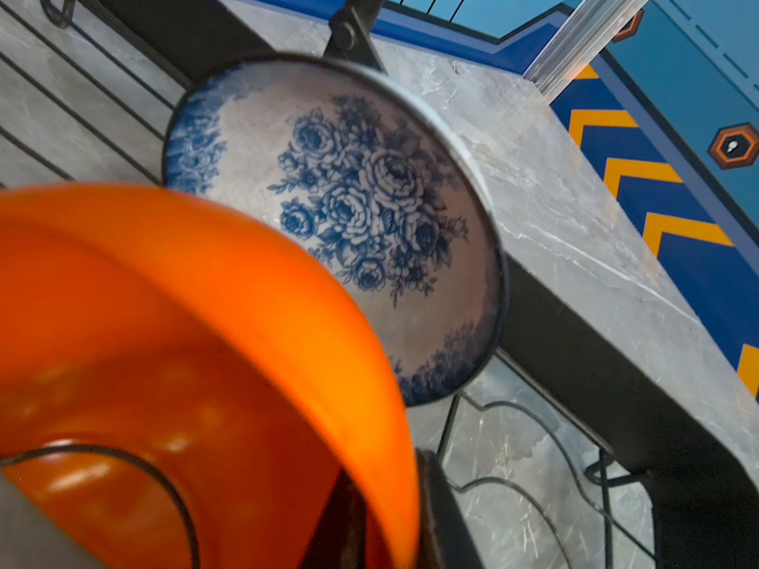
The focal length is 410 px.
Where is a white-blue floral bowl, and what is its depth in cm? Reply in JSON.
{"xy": [301, 140], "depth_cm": 15.7}
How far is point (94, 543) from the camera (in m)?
0.109
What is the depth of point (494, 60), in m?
0.536
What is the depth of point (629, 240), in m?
0.426
